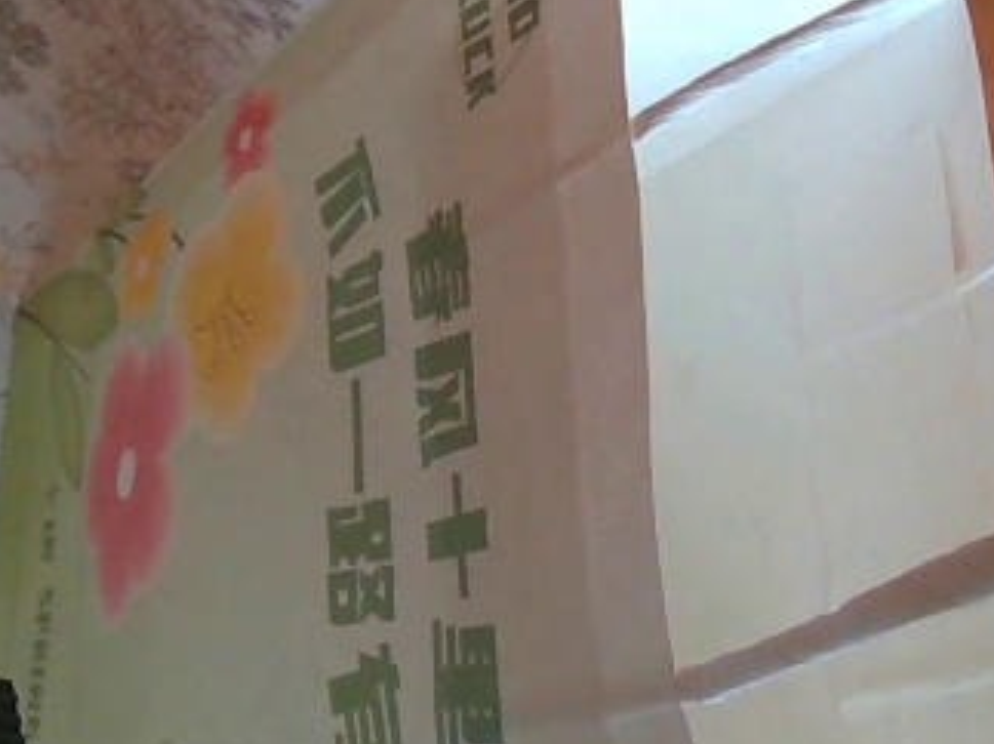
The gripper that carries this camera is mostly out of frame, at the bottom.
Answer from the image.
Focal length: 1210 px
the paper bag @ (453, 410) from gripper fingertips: 9.3 cm
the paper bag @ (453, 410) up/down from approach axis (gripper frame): down by 2.3 cm
